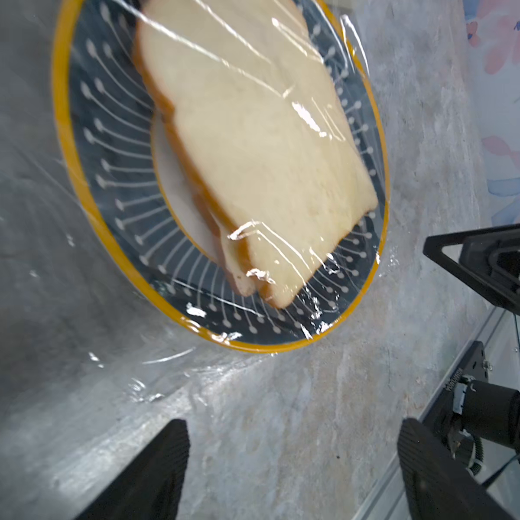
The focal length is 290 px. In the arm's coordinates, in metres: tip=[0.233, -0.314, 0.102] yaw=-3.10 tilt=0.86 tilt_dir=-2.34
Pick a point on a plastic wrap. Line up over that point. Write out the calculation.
Plastic wrap: pixel (176, 237)
Where the gripper would land: (195, 373)
Error right in the picture ≈ -0.020 m
Error up in the picture ≈ 0.065 m
Picture right, in the arm's axes = (cos(yaw), sin(yaw)) = (cos(-3.10), sin(-3.10)) = (-0.999, -0.042)
Picture up, in the arm's axes = (-sin(yaw), cos(yaw)) = (0.042, -0.999)
Move = error right * picture right + error up * picture up = -0.020 * (-0.999, -0.042) + 0.065 * (0.042, -0.999) = (0.023, -0.064) m
New position = tip + move = (0.233, -0.314) + (0.023, -0.064) = (0.256, -0.378) m
Length of the move = sqrt(0.023^2 + (-0.064)^2) = 0.068 m
Lined up before the move (within 0.02 m)? 0.068 >= 0.02, so no
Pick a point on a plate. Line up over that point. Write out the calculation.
Plate: pixel (124, 168)
Where the gripper would land: (195, 373)
Error right in the picture ≈ -0.043 m
Error up in the picture ≈ 0.088 m
Picture right, in the arm's axes = (cos(yaw), sin(yaw)) = (cos(-3.10), sin(-3.10)) = (-0.999, -0.042)
Picture up, in the arm's axes = (-sin(yaw), cos(yaw)) = (0.042, -0.999)
Move = error right * picture right + error up * picture up = -0.043 * (-0.999, -0.042) + 0.088 * (0.042, -0.999) = (0.047, -0.086) m
New position = tip + move = (0.233, -0.314) + (0.047, -0.086) = (0.280, -0.400) m
Length of the move = sqrt(0.047^2 + (-0.086)^2) = 0.098 m
Lined up before the move (within 0.02 m)? 0.098 >= 0.02, so no
